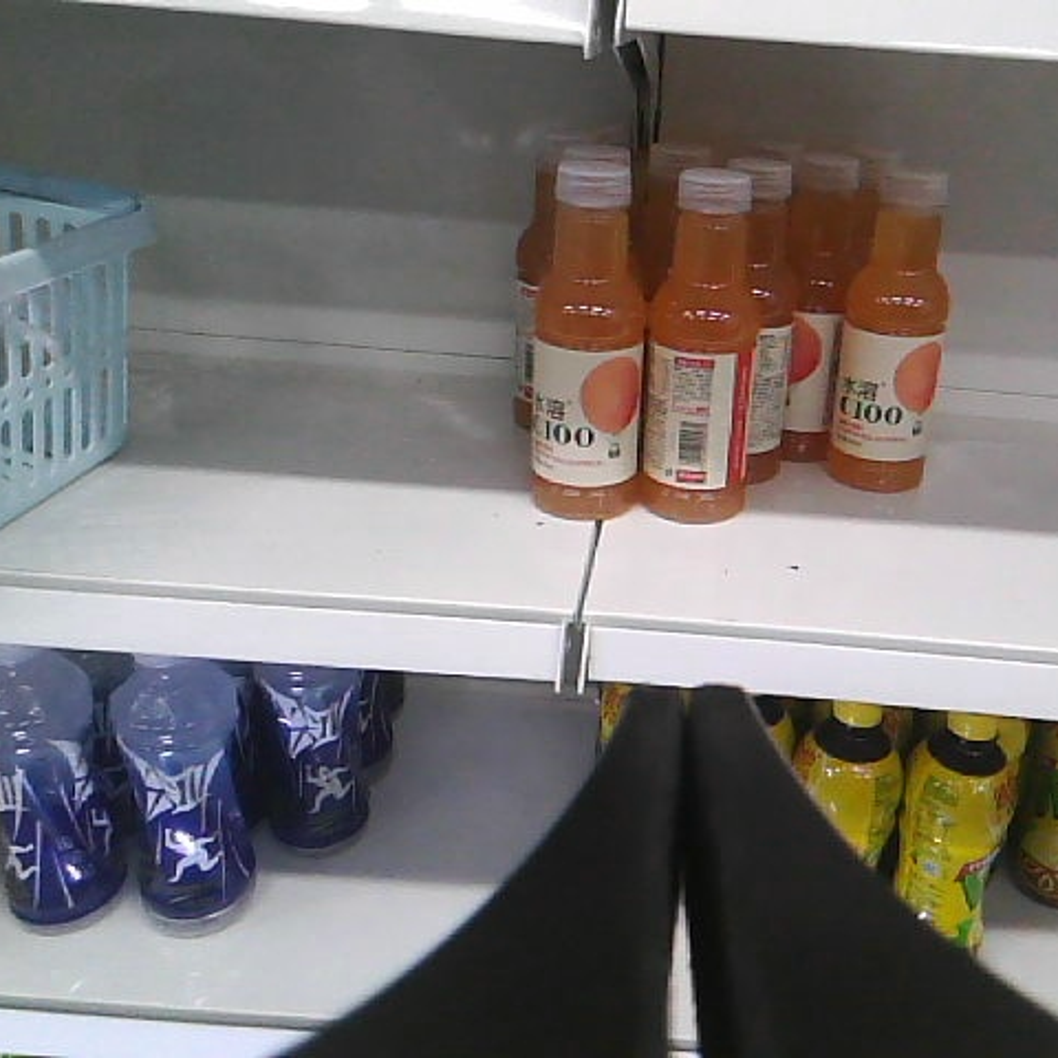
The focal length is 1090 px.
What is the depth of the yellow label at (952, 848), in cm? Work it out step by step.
Real size ≈ 5.6 cm
Edge pixels: (900, 837), (993, 857)
Size in pixels = √((993 − 900)² + (857 − 837)²) = 95 px
Depth = focal length × real size / size in pixels = 1090 × 5.6 / 95 = 64.3 cm
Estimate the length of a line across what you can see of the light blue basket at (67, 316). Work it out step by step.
Real size ≈ 17.3 cm
Edge pixels: (67, 181), (67, 483)
Size in pixels = 483 − 181 = 302 px
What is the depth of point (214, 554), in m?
0.57
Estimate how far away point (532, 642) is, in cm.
54.1
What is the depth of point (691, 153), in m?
0.65
